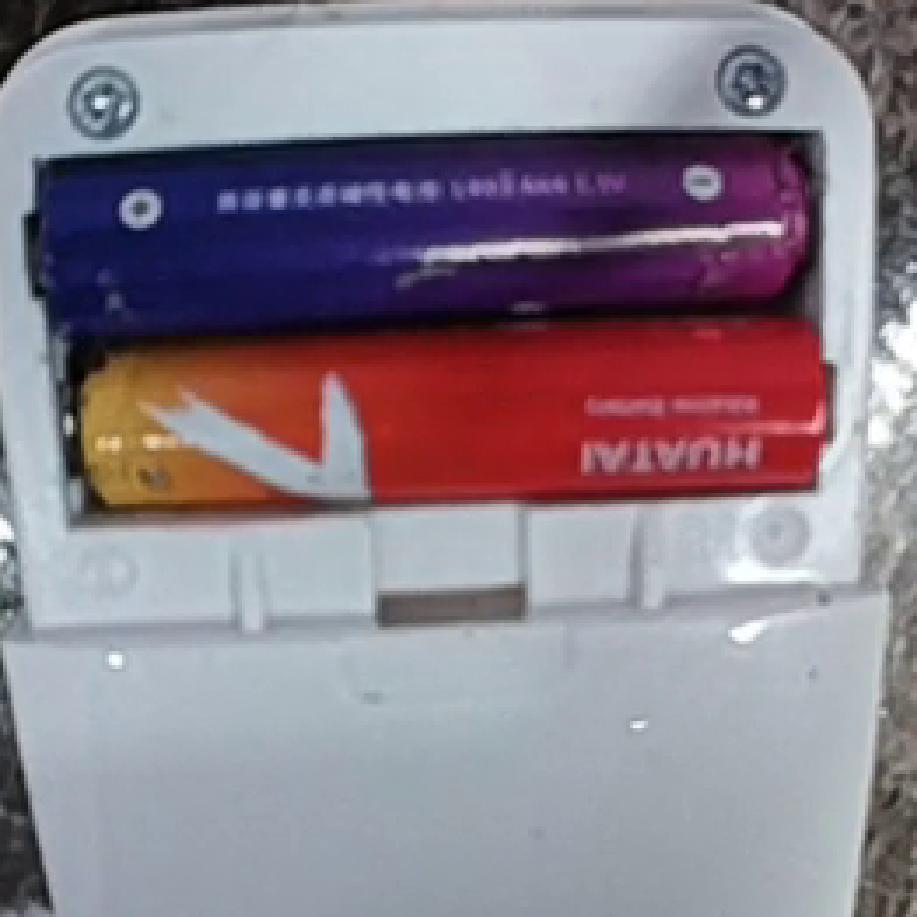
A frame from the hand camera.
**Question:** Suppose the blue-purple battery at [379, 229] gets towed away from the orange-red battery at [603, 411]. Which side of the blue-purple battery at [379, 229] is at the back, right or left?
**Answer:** right

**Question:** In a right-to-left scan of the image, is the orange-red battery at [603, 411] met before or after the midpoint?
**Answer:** before

